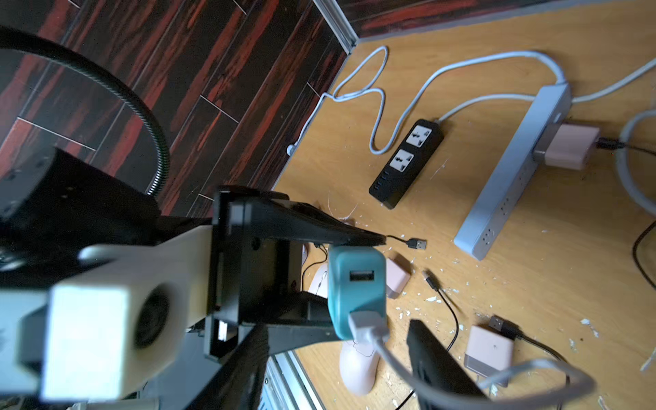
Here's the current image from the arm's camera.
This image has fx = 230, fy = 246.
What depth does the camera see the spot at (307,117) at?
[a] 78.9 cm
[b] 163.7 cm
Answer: [a]
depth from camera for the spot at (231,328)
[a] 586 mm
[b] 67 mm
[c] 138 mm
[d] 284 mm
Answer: [c]
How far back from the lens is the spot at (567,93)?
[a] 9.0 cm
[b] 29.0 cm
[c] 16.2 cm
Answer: [b]
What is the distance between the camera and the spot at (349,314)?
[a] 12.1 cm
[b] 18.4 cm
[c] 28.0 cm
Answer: [a]
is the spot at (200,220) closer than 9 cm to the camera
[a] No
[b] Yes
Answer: [a]
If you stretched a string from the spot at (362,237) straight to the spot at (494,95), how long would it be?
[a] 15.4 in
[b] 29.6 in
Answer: [a]
